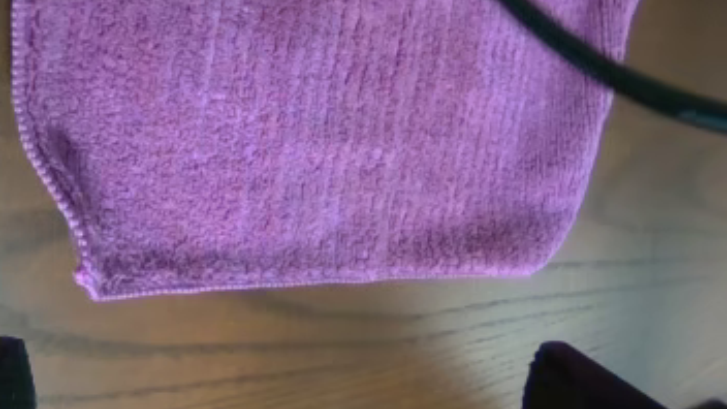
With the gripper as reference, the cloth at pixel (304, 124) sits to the right.
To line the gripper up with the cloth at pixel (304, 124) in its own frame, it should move 1.3 cm to the right and 4.1 cm down.
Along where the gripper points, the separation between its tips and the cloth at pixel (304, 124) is 16.9 cm.
